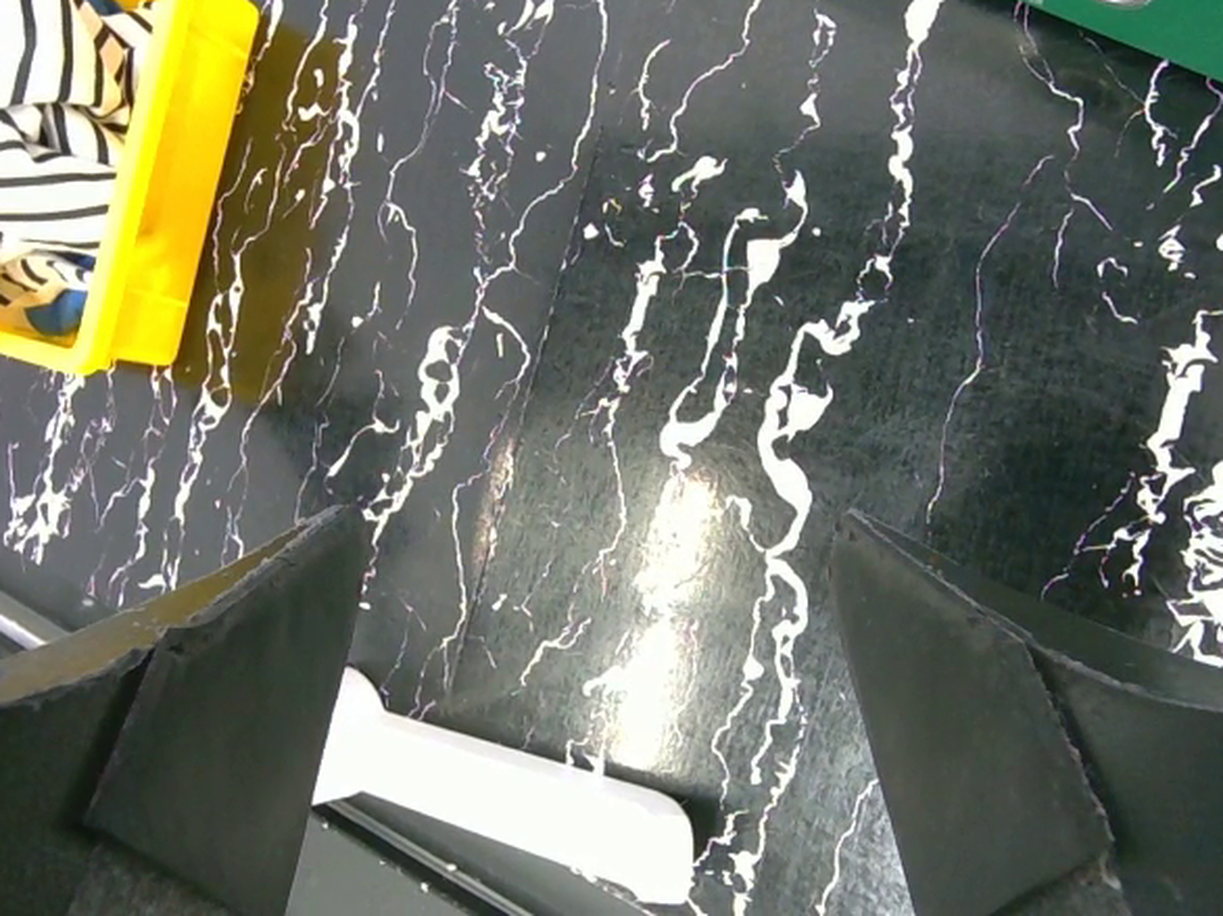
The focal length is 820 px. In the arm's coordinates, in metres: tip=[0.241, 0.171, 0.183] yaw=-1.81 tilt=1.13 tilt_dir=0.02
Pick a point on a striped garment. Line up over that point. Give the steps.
Striped garment: pixel (32, 71)
Spot straight below the gripper: (818, 557)
Gap right in the picture ~ -0.352 m
Gap up in the picture ~ 0.246 m
Picture right, in the arm's axes = (cos(yaw), sin(yaw)) = (cos(-1.81), sin(-1.81)) = (-0.237, -0.972)
Picture up, in the arm's axes = (-sin(yaw), cos(yaw)) = (0.972, -0.237)
Move = gap right * picture right + gap up * picture up = -0.352 * (-0.237, -0.972) + 0.246 * (0.972, -0.237) = (0.323, 0.284) m
Goal = tip + move = (0.241, 0.171) + (0.323, 0.284) = (0.564, 0.455) m
Distance to move = sqrt(0.323**2 + 0.284**2) = 0.430 m
Lined up to begin with (within 0.02 m)? 0.430 >= 0.02, so no
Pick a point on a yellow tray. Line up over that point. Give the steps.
Yellow tray: pixel (195, 69)
Spot straight below the gripper: (818, 557)
Gap right in the picture ~ -0.310 m
Gap up in the picture ~ 0.268 m
Picture right, in the arm's axes = (cos(yaw), sin(yaw)) = (cos(-1.81), sin(-1.81)) = (-0.237, -0.972)
Picture up, in the arm's axes = (-sin(yaw), cos(yaw)) = (0.972, -0.237)
Move = gap right * picture right + gap up * picture up = -0.310 * (-0.237, -0.972) + 0.268 * (0.972, -0.237) = (0.334, 0.238) m
Goal = tip + move = (0.241, 0.171) + (0.334, 0.238) = (0.575, 0.409) m
Distance to move = sqrt(0.334**2 + 0.238**2) = 0.410 m
Lined up to begin with (within 0.02 m)? 0.410 >= 0.02, so no
